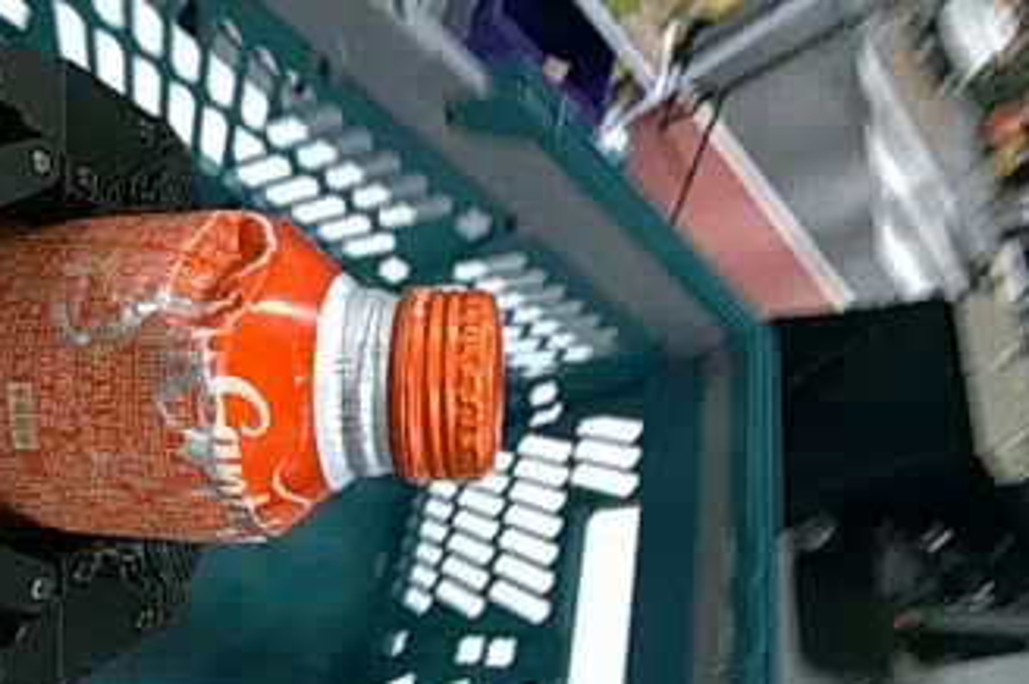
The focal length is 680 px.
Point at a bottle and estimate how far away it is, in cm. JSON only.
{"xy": [158, 381], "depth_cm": 12.8}
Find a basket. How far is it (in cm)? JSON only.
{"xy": [531, 610], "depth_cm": 32.2}
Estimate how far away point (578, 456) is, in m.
0.352
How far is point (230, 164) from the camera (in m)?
0.274
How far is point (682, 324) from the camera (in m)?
0.304
